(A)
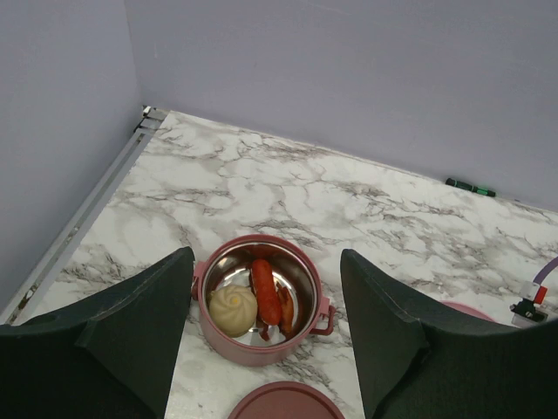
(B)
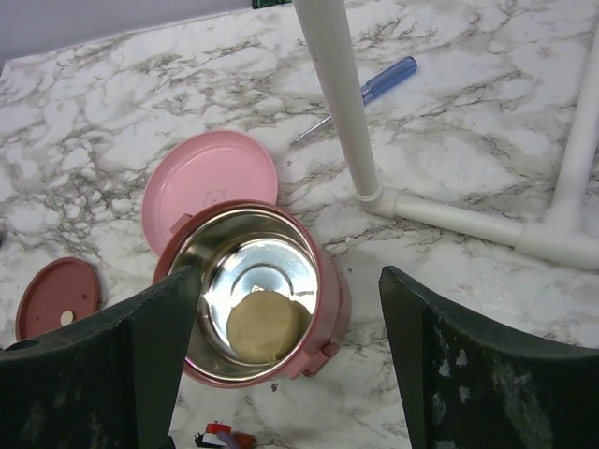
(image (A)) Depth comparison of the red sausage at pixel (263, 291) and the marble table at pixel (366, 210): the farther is the marble table.
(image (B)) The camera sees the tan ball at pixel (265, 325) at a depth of 28.8 cm.
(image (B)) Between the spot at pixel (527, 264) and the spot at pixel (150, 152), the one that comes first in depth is the spot at pixel (527, 264).
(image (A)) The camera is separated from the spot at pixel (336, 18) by 50.1 cm.
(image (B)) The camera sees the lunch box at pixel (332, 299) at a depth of 29.1 cm.
